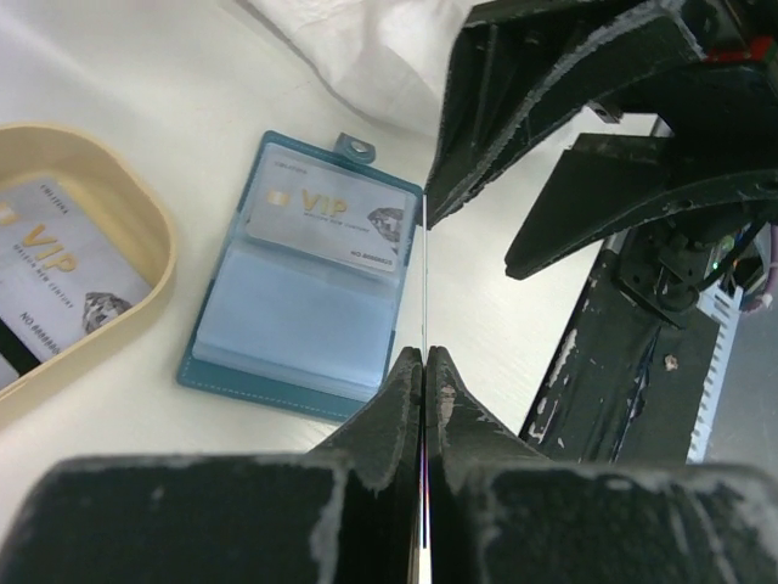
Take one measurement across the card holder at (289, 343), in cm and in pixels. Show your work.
Actual size ≈ 9.9 cm
Opposite edges: (220, 256), (398, 309)
Size in the image = sqrt((398 - 220)^2 + (309 - 256)^2) = 186 px
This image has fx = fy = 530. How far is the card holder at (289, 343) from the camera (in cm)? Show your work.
Distance = focal length * actual size / size in the image = 530 * 9.9 / 186 = 28.2 cm
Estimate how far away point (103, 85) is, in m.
0.29
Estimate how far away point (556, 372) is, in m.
0.34
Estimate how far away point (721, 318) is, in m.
0.42
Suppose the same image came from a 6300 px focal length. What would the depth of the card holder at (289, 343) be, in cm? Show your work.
Distance = focal length * actual size / size in the image = 6300 * 9.9 / 186 = 335.3 cm
